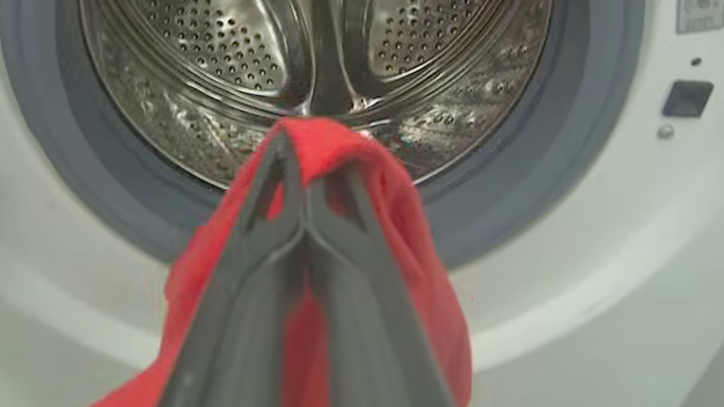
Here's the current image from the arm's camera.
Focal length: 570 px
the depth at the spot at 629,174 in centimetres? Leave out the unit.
36.7
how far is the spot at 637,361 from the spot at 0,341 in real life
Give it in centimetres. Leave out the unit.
45.5
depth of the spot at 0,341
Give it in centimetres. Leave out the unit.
39.7
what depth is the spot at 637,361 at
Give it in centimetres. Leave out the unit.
45.4
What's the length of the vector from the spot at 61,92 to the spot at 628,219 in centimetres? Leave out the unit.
35.7
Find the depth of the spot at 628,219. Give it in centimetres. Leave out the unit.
38.9
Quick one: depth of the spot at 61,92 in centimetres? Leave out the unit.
30.3
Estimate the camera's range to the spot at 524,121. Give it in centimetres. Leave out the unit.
38.4
